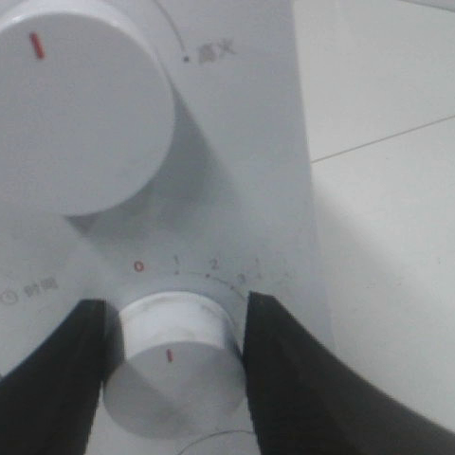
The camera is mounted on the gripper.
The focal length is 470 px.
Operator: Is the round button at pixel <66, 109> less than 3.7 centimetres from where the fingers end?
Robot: No
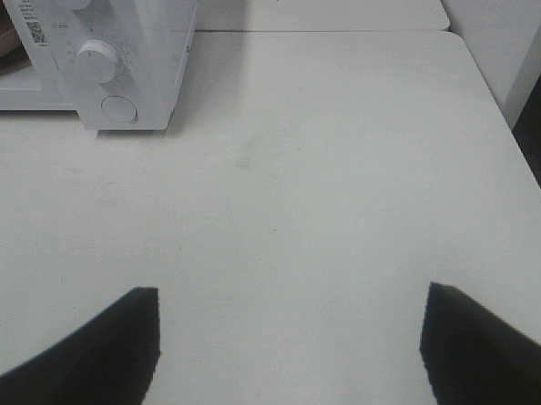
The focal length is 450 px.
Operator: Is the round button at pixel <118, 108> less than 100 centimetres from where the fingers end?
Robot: Yes
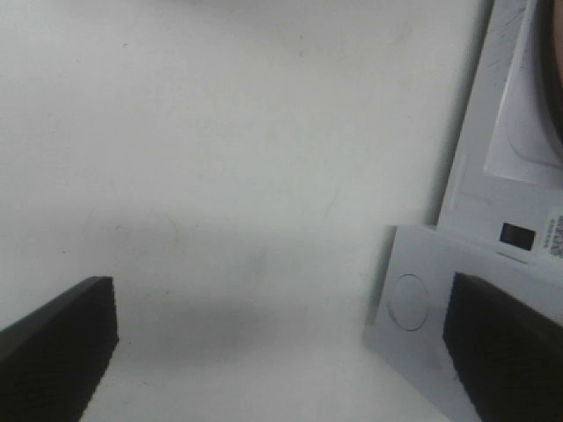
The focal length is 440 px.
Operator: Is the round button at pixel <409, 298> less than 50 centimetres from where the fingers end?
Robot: Yes
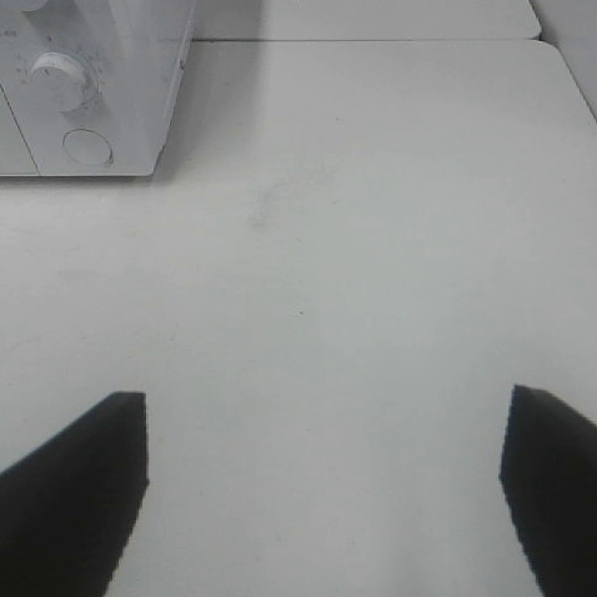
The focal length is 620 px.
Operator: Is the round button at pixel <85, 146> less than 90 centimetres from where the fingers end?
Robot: Yes
